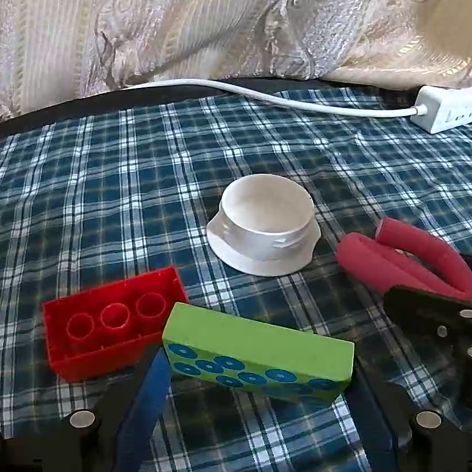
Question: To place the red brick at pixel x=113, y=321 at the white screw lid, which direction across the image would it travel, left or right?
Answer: right

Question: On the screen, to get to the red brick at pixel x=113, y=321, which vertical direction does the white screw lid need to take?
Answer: down

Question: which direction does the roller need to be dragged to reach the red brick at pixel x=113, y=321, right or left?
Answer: left

